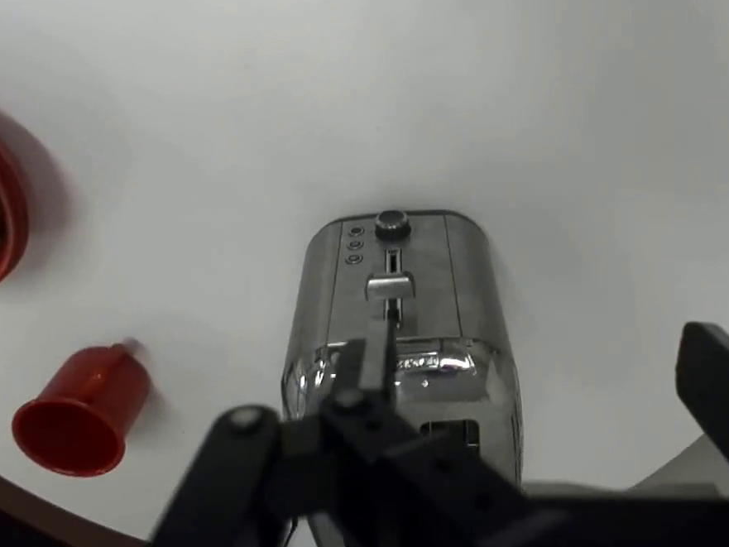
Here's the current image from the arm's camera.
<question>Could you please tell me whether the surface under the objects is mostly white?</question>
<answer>Yes, the surface is mostly white.</answer>
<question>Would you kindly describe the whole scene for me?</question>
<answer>A shiny silver toaster with a knob, a lever and small buttons sits on a white surface. A red cup is to its left, with part of another round red object at the left edge. Dark gripper parts cover some of the lower part of the view.</answer>
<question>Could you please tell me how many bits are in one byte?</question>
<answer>Eight bits</answer>
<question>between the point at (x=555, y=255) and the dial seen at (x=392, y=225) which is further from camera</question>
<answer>point at (x=555, y=255)</answer>
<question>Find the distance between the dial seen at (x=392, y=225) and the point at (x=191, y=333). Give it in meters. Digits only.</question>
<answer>0.25</answer>
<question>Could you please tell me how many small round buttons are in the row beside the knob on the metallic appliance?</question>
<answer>Three buttons</answer>
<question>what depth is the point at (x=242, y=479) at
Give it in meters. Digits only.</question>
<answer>0.10</answer>
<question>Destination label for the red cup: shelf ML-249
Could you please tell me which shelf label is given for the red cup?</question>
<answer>The red cup should go to shelf ML-249.</answer>
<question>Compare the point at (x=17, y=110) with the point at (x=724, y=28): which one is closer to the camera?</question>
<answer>point at (x=724, y=28)</answer>
